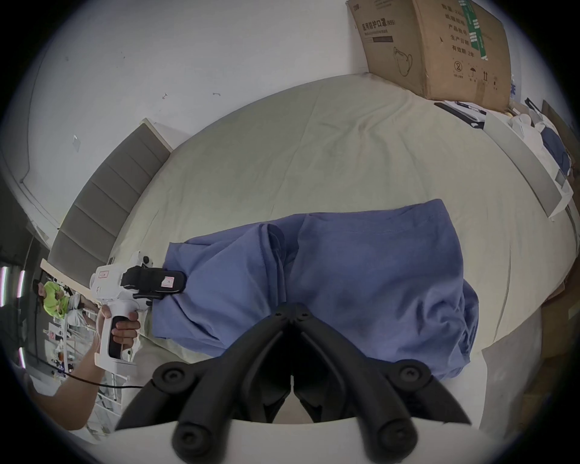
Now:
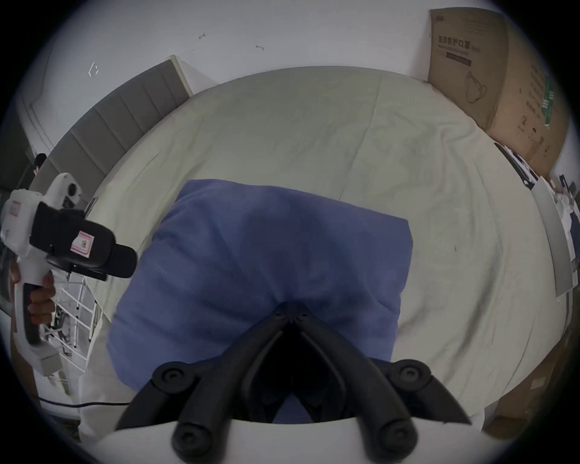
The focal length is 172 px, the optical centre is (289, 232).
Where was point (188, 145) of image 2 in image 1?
[179, 200]
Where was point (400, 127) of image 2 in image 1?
[324, 136]
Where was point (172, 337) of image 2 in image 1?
[185, 316]
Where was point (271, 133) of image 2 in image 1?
[231, 178]
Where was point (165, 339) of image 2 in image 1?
[181, 319]
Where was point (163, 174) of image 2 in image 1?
[166, 226]
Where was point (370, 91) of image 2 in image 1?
[306, 109]
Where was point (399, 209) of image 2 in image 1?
[312, 205]
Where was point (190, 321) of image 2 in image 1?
[194, 303]
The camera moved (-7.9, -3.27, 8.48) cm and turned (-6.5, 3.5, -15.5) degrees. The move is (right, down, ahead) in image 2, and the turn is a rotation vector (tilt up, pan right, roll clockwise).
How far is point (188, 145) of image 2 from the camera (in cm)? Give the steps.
In image 1: (179, 200)
Lens distortion: too large to triangulate
Depth by eye ≈ 29.8 cm
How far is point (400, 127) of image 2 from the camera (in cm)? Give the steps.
In image 1: (324, 136)
Lens distortion: too large to triangulate
Depth by eye ≈ 21.8 cm
